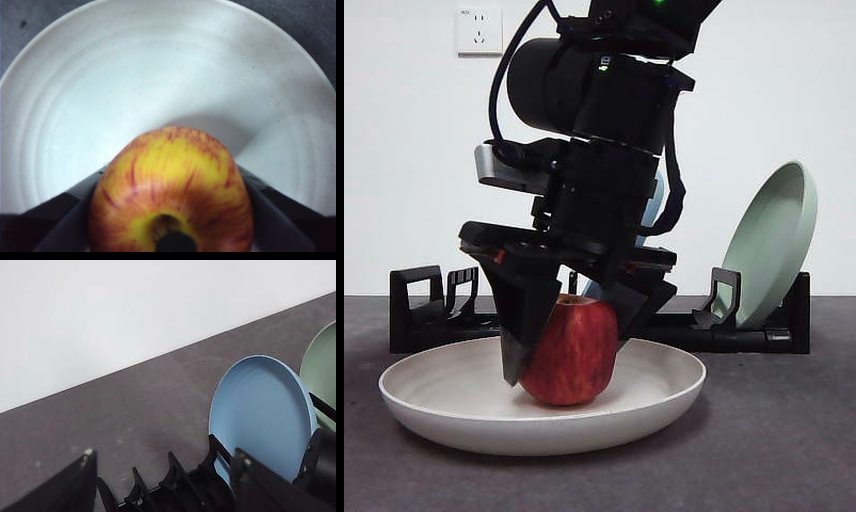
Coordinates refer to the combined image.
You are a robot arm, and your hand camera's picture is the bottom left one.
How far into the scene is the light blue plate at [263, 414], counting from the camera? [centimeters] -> The light blue plate at [263, 414] sits about 56 centimeters away.
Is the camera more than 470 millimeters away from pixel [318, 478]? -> No.
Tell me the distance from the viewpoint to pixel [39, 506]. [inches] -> 4 inches, roughly.
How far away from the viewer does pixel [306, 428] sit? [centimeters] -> Maybe 47 centimeters.
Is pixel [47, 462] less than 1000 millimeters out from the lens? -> Yes.
